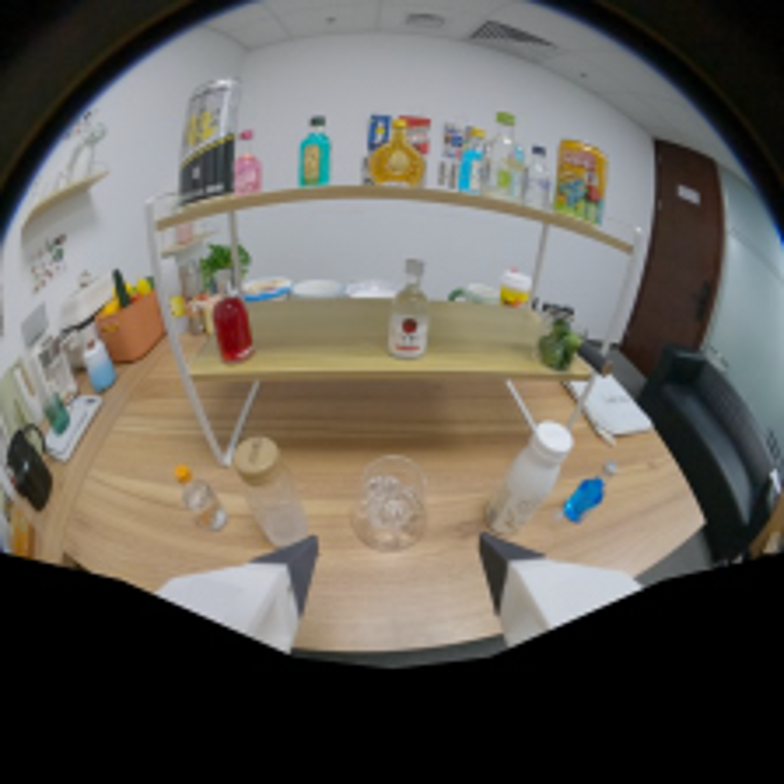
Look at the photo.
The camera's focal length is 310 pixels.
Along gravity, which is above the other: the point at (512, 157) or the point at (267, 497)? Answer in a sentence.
The point at (512, 157) is higher.

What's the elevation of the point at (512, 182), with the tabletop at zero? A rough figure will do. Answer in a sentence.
Its height is 0.35 m.

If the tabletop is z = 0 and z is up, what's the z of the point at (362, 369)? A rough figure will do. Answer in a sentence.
Its height is 0.16 m.

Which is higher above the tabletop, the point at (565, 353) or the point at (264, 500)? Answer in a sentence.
It's the point at (565, 353).

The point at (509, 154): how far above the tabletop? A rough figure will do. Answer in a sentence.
It's 0.38 m up.

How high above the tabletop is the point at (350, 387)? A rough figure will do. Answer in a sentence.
Its height is 0.00 m.

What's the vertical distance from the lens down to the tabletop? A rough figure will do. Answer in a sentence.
The camera is at 0.32 m.

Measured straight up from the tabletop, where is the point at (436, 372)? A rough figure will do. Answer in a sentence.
It's 0.16 m up.

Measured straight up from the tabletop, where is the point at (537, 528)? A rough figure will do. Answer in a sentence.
It's 0.00 m up.

